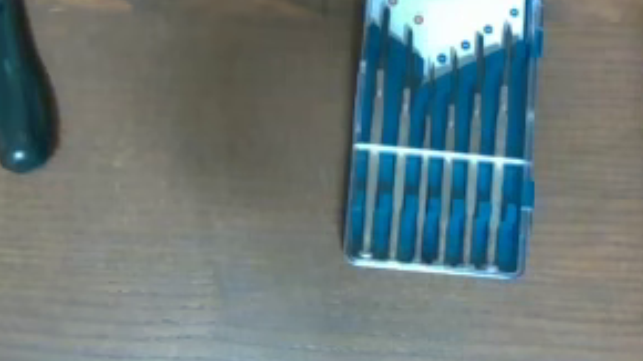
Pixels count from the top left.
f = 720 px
> What depth would a depth sensor at the camera report for the spot at (x=5, y=78), in metres? Round it.
0.27 m.
> How far is the spot at (x=5, y=78) located from the spot at (x=96, y=127), in metres? Round it.
0.04 m.
> How far away does the spot at (x=637, y=127) sit from the point where this was shot, in metres? Round it.
0.30 m.
> Guess how far the spot at (x=453, y=275) is from the lens. In metres, please. Round it.
0.29 m.
> How far is the spot at (x=227, y=32) located from the spot at (x=637, y=127), in metres? Round it.
0.18 m.
> For the log: distance between the spot at (x=267, y=260) and the spot at (x=453, y=275), in metres? Round it.
0.07 m.
